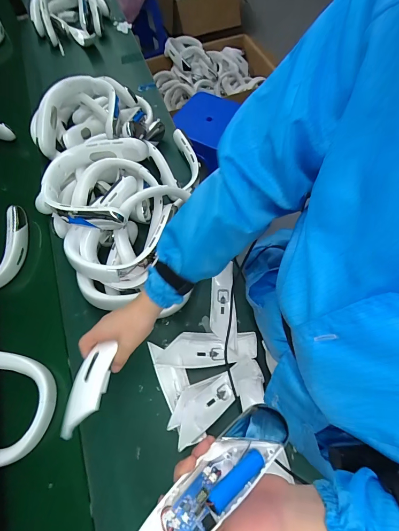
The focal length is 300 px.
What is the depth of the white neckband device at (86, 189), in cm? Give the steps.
Opposite edges: (41, 182), (156, 182)
True size ≈ 23.1 cm
Apparent size = 156 - 41 = 115 px
Distance from the camera = focal length × true size / apparent size = 300 × 23.1 / 115 = 60.3 cm
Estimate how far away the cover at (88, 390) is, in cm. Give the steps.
Opposite edges: (100, 343), (70, 438)
True size ≈ 14.1 cm
Apparent size = √((100 - 70)² + (438 - 343)²) = 100 px
Distance from the camera = focal length × true size / apparent size = 300 × 14.1 / 100 = 42.3 cm
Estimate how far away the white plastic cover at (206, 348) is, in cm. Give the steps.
Opposite edges: (158, 354), (257, 353)
True size ≈ 18.2 cm
Apparent size = √((257 - 158)² + (354 - 353)²) = 99 px
Distance from the camera = focal length × true size / apparent size = 300 × 18.2 / 99 = 55.2 cm
